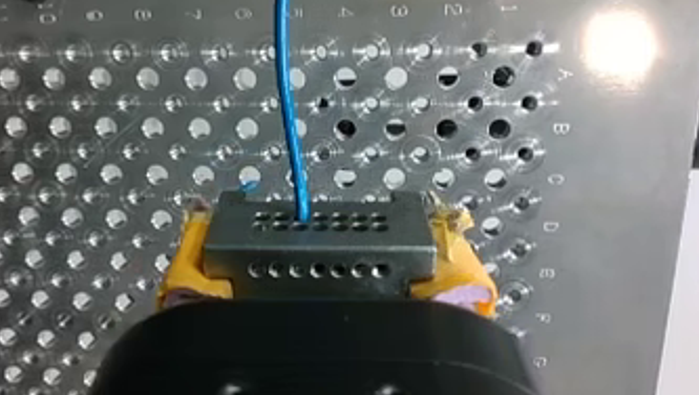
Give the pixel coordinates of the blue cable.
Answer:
(284, 64)

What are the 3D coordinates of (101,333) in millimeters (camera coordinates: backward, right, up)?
(-288, -115, -63)

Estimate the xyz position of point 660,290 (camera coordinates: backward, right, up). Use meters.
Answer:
(-0.263, 0.126, -0.038)

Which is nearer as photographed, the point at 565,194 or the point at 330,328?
the point at 330,328

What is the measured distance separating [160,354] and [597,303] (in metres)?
0.227

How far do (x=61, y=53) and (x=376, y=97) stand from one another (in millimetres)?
130

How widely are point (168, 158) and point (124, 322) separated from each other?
0.082m

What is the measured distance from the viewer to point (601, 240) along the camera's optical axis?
0.259 meters

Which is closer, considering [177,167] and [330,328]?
[330,328]

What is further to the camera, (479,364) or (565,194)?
(565,194)

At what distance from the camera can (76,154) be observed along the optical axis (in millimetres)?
264

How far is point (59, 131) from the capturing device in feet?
0.861

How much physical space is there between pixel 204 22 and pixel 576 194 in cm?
16.2

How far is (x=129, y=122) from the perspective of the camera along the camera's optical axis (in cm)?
25.9

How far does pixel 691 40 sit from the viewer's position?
0.236m

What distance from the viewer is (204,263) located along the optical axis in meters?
0.116

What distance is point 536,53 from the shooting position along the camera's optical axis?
241mm

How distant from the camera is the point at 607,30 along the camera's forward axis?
9.34 inches
